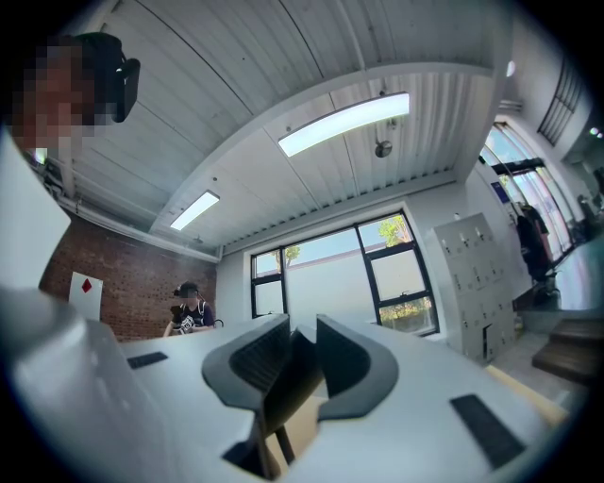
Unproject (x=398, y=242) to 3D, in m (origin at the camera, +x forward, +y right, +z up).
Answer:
(2.177, 1.612, 0.042)

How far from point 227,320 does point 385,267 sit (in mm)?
3490

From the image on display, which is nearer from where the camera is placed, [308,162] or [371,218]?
[308,162]

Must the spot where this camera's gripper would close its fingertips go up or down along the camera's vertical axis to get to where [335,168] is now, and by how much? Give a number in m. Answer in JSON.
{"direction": "up", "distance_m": 1.087}

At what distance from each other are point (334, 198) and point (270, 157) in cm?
128.2

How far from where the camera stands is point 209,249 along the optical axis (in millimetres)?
3390

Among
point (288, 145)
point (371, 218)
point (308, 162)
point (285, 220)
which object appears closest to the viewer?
point (288, 145)

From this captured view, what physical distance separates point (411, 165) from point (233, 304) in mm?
4338

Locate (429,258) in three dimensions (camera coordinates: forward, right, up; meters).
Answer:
(1.587, 1.731, -0.175)

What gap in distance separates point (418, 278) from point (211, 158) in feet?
10.348

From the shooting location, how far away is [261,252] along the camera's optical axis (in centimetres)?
330.9

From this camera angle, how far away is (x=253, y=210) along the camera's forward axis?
7.784 ft

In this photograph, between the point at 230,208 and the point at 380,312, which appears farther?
the point at 230,208

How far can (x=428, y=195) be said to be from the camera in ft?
6.181

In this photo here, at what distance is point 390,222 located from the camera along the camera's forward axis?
234.6 cm

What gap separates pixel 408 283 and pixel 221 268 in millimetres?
4154

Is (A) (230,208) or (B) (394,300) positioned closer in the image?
(B) (394,300)

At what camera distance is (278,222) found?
281.9 cm

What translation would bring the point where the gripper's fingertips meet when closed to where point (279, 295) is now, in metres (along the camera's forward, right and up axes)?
(2.718, -0.508, -0.993)

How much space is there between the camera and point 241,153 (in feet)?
4.497

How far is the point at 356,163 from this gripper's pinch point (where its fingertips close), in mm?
2078

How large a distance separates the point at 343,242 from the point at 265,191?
5.359ft

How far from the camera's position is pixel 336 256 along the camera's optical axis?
8.526 feet

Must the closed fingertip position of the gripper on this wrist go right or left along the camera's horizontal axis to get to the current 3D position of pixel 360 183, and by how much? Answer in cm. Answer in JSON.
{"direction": "right", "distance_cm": 89.4}

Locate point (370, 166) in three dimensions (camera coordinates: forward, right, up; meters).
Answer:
(1.741, 0.923, 1.110)

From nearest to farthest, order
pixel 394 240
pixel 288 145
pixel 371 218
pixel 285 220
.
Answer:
pixel 288 145, pixel 394 240, pixel 371 218, pixel 285 220

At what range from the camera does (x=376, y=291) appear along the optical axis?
6.893 ft
